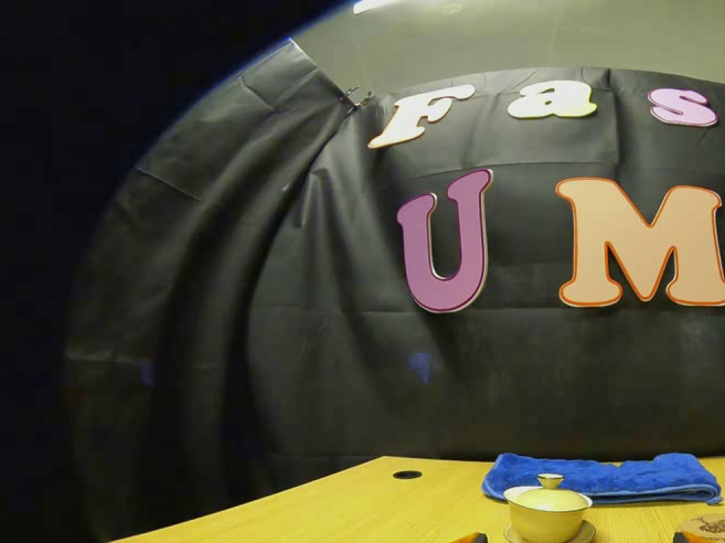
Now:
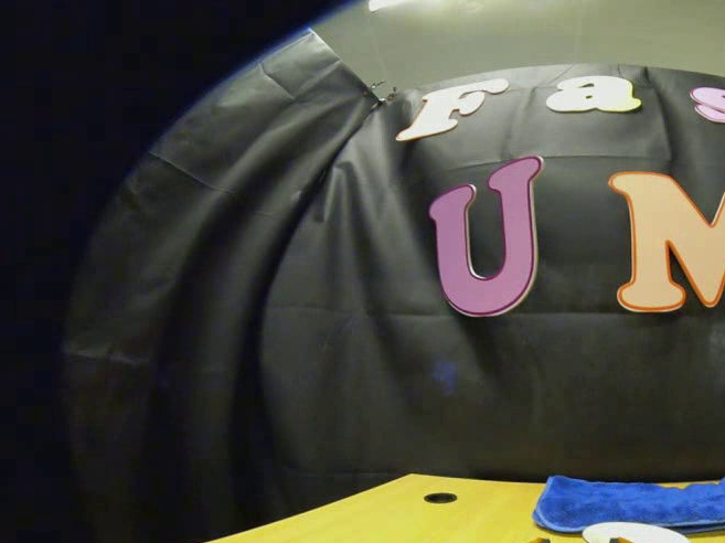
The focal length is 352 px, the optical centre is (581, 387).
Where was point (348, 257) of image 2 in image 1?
[324, 261]
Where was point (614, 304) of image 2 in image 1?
[557, 300]
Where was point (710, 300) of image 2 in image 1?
[645, 295]
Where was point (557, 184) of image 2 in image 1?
[511, 191]
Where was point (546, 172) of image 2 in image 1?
[499, 181]
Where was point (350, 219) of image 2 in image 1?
[325, 223]
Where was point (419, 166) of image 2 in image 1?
[388, 173]
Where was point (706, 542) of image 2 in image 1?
[626, 512]
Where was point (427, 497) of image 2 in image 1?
[395, 474]
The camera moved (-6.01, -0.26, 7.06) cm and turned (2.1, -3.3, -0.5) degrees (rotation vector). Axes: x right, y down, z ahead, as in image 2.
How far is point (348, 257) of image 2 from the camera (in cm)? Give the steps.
Same point in image 1: (324, 261)
Lens distortion: too large to triangulate
Depth by eye ≈ 57.6 cm
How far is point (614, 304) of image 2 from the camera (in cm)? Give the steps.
Same point in image 1: (557, 300)
Lens distortion: too large to triangulate
Depth by eye ≈ 57.8 cm
